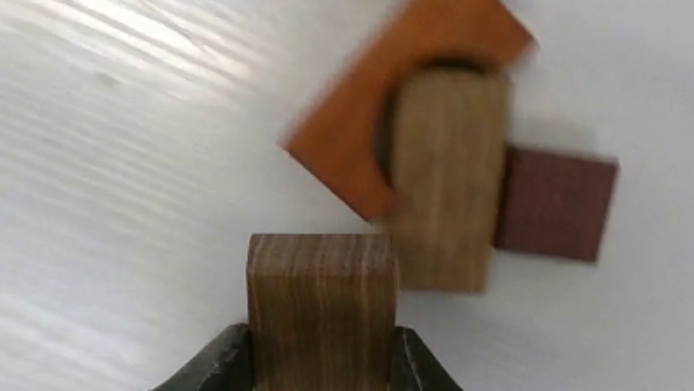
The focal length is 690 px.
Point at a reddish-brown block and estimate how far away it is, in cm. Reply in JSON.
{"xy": [553, 210], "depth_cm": 18.9}
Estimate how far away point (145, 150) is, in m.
0.189
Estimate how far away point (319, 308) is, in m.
0.139
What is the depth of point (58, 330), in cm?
19.7
